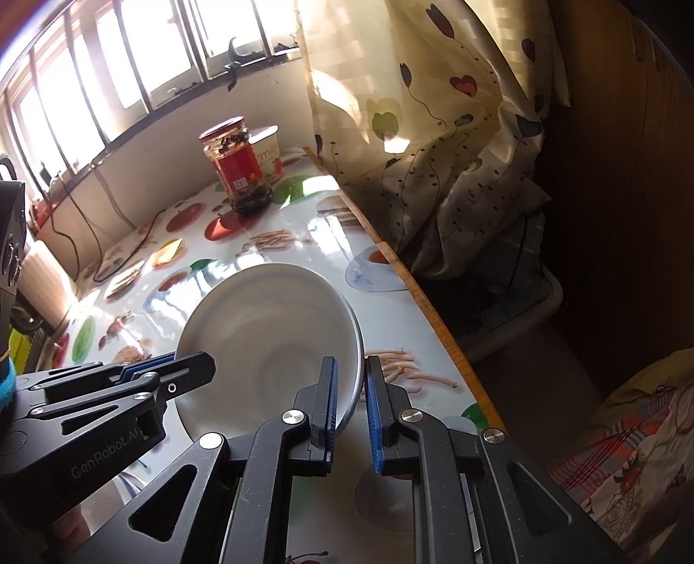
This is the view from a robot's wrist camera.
distance camera to the spot at (187, 91):
35.3 cm
the spot at (276, 118) rearward offset from the white cup at (270, 154):
9.4 cm
the spot at (357, 513) depth value:
11.7 cm
farther of the spot at (374, 474) and the spot at (169, 263):
the spot at (169, 263)
the spot at (507, 221) depth from viewpoint:
45.3 cm
the spot at (260, 175) depth:
32.5 cm
spatial distance the white cup at (270, 154) to the spot at (276, 118):
18.2 cm
